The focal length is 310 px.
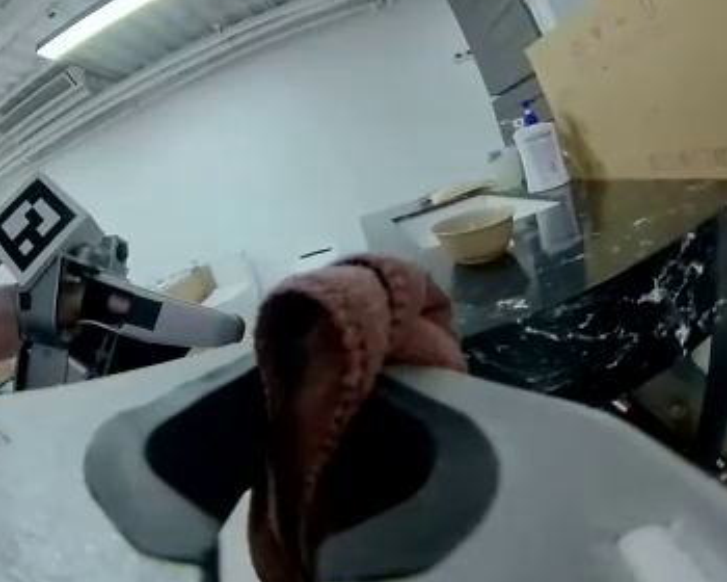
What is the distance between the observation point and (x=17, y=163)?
6.820 feet

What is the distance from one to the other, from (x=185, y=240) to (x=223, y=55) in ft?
6.22

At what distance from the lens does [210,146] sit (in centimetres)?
251.8

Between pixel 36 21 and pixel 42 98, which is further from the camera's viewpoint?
pixel 42 98

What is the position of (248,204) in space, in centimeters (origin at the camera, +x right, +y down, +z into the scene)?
(-106.2, -77.2, 271.3)

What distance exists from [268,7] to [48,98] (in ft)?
7.92

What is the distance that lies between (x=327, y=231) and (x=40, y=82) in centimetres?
313.8

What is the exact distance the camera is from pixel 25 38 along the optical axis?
96.4cm

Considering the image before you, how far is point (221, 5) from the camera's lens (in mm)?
1770

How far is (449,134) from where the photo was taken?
2584 mm

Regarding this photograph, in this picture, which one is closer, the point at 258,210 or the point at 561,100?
the point at 561,100

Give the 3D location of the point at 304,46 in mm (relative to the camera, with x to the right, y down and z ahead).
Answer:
(-461, -2194, 2259)

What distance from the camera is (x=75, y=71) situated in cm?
157.3

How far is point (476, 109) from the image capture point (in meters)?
2.53

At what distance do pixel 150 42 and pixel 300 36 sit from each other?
1468 millimetres

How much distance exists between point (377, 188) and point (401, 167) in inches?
11.39

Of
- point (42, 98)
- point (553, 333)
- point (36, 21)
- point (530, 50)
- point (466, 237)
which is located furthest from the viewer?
point (42, 98)

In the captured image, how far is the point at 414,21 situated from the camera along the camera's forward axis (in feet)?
7.33

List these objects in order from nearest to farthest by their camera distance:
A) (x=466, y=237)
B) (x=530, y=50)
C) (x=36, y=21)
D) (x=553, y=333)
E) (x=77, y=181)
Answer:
(x=553, y=333), (x=466, y=237), (x=530, y=50), (x=36, y=21), (x=77, y=181)

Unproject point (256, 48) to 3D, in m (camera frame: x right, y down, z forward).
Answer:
(-0.929, -2.212, 2.215)

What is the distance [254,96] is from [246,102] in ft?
0.33

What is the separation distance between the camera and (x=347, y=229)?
2817 millimetres

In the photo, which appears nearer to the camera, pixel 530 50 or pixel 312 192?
pixel 530 50
